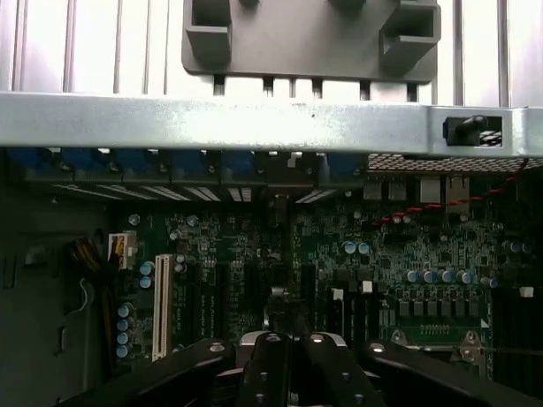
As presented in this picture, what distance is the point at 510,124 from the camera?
0.112m

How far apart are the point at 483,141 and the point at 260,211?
16.3cm

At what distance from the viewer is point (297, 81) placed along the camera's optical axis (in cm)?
28.4

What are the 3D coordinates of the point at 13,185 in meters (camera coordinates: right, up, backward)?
(-0.110, 0.008, -0.146)

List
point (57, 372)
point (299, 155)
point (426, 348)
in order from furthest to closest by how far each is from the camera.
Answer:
1. point (426, 348)
2. point (57, 372)
3. point (299, 155)

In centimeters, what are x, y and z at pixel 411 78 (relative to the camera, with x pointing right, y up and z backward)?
(11.5, 10.3, -28.6)

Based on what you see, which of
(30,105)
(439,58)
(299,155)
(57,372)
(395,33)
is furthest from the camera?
(439,58)

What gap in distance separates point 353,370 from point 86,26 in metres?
0.311

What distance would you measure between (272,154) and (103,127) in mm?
66

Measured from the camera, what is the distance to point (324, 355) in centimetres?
10.0

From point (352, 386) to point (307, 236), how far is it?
17.4 centimetres

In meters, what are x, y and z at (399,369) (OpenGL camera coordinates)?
(0.034, -0.045, -0.093)

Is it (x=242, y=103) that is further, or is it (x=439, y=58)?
(x=439, y=58)

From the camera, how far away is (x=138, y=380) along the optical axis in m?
0.083

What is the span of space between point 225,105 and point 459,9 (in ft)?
0.958

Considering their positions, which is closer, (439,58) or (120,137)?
(120,137)

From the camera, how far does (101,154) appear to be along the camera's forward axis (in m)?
0.141

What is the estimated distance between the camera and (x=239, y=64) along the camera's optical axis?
27.8 cm

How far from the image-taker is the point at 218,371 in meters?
0.096

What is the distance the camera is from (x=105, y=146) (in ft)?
0.342

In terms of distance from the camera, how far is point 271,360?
96 mm

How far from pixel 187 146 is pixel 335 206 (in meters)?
0.169

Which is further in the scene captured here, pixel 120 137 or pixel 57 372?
pixel 57 372
